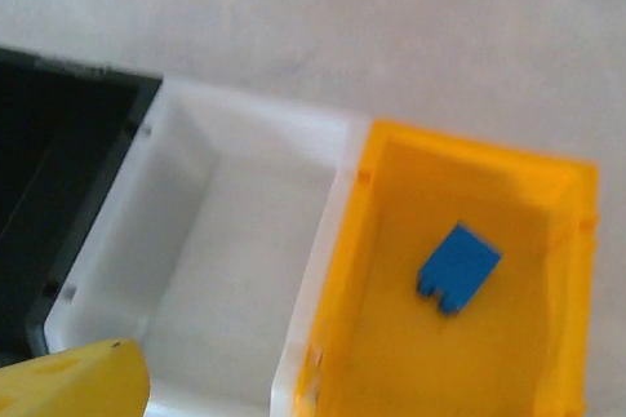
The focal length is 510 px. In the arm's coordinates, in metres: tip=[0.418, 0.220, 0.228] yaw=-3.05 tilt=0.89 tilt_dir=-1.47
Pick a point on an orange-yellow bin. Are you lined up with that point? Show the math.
Orange-yellow bin: at (408, 403)
Going straight down, the gripper lands at: (400, 393)
Error right in the picture ~ 0.004 m
Error up in the picture ~ -0.005 m
Picture right, in the arm's axes = (cos(yaw), sin(yaw)) = (cos(-3.05), sin(-3.05)) = (-0.996, -0.091)
Picture up, in the arm's axes = (-sin(yaw), cos(yaw)) = (0.091, -0.996)
Move = error right * picture right + error up * picture up = 0.004 * (-0.996, -0.091) + (-0.005) * (0.091, -0.996) = (-0.004, 0.005) m
Goal = tip + move = (0.418, 0.220) + (-0.004, 0.005) = (0.414, 0.225) m
Distance to move = sqrt((-0.004)**2 + 0.005**2) = 0.006 m
Lined up (within 0.02 m)? 0.006 < 0.02, so yes
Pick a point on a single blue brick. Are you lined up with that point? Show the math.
Single blue brick: at (457, 269)
Going straight down, the gripper lands at: (400, 393)
Error right in the picture ~ 0.032 m
Error up in the picture ~ 0.063 m
Picture right, in the arm's axes = (cos(yaw), sin(yaw)) = (cos(-3.05), sin(-3.05)) = (-0.996, -0.091)
Picture up, in the arm's axes = (-sin(yaw), cos(yaw)) = (0.091, -0.996)
Move = error right * picture right + error up * picture up = 0.032 * (-0.996, -0.091) + 0.063 * (0.091, -0.996) = (-0.026, -0.066) m
Goal = tip + move = (0.418, 0.220) + (-0.026, -0.066) = (0.392, 0.154) m
Distance to move = sqrt((-0.026)**2 + (-0.066)**2) = 0.071 m
Lined up (within 0.02 m)? 0.071 >= 0.02, so no
